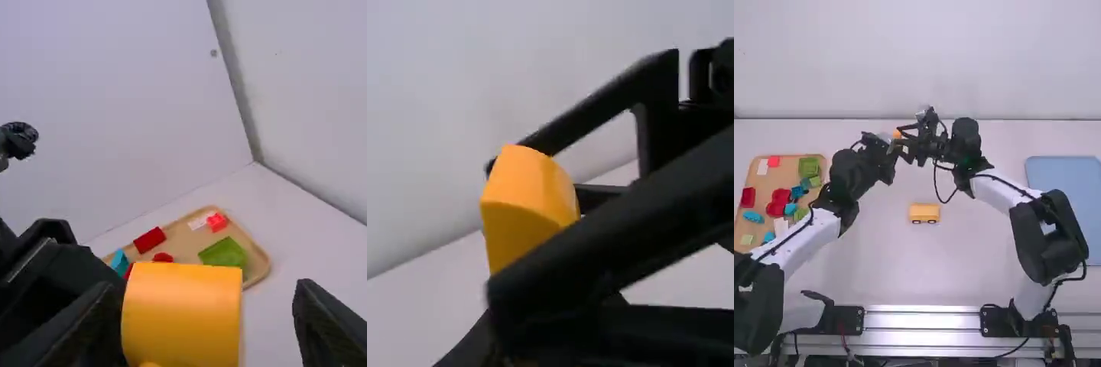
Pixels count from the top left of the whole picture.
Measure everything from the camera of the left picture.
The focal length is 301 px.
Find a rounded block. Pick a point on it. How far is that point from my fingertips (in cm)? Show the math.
Where the fingertips would meet: pixel (206, 297), depth ~ 9.5 cm
Rounded block: pixel (182, 314), depth ~ 7.8 cm
Ahead = object depth - fingertip depth = 7.8 - 9.5 = -1.7 cm
Right of the fingertips ~ -0.6 cm
Down from the fingertips ~ -0.2 cm
Distance = sqrt(ahead**2 + right**2 + down**2) = sqrt((-1.7)**2 + (-0.6)**2 + (-0.2)**2) = 1.8 cm
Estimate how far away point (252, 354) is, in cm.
37.0
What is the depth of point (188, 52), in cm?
70.2
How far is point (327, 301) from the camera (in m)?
0.075
